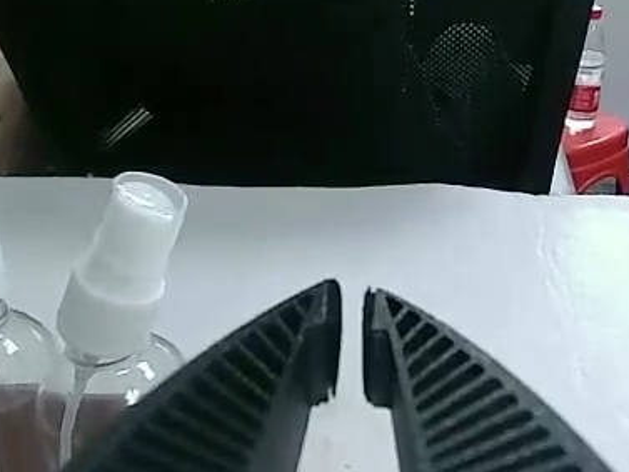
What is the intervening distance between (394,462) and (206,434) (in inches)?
8.29

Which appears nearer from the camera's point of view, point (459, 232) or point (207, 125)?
point (459, 232)

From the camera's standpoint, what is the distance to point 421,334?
0.12m

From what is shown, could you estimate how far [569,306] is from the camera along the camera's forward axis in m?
0.38

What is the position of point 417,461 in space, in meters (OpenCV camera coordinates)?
(0.013, 0.028, 0.094)

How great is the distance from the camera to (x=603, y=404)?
0.32 metres

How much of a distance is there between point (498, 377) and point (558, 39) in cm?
45.3

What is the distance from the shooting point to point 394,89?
1.798ft

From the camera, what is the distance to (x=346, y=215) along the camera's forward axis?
46.3 centimetres

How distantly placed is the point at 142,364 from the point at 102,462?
0.11m

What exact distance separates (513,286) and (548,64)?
0.684ft

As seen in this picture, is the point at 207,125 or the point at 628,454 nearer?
the point at 628,454

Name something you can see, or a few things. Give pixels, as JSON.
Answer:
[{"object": "black mesh office chair", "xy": [257, 40]}]

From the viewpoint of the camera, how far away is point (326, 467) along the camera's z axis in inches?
11.67

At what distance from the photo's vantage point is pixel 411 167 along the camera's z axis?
60.1cm

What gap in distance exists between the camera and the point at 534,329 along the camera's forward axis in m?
0.36

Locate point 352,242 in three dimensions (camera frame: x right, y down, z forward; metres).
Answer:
(0.022, 0.004, 0.437)

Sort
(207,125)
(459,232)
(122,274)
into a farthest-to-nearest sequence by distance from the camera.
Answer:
(207,125) → (459,232) → (122,274)
